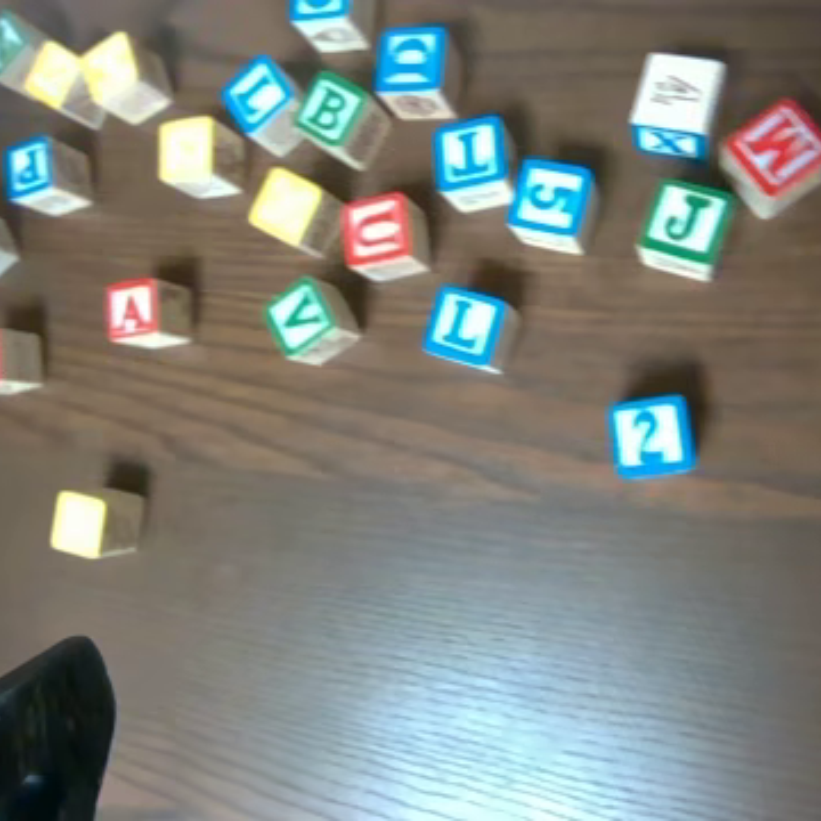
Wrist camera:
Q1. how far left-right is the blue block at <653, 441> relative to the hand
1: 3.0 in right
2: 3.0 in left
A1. 1

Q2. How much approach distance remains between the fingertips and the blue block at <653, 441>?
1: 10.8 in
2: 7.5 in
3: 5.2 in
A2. 2

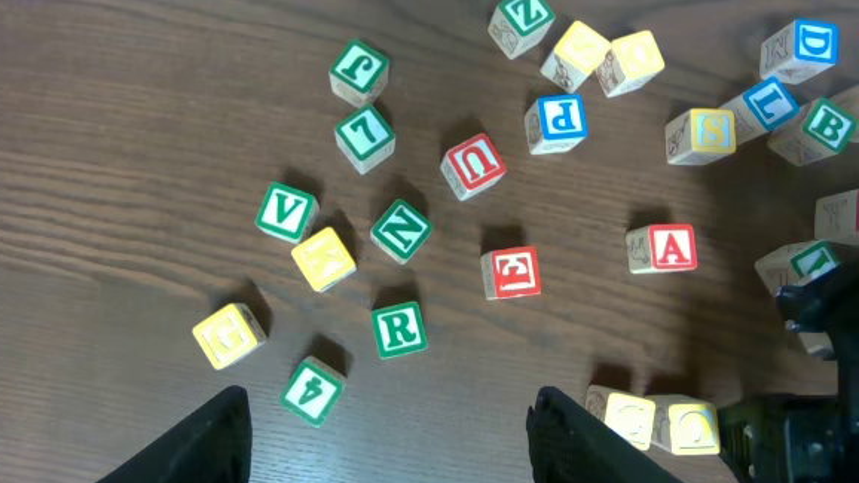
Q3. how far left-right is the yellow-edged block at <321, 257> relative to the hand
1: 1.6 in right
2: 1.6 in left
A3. 2

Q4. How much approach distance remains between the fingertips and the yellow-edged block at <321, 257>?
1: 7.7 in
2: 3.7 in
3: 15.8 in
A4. 1

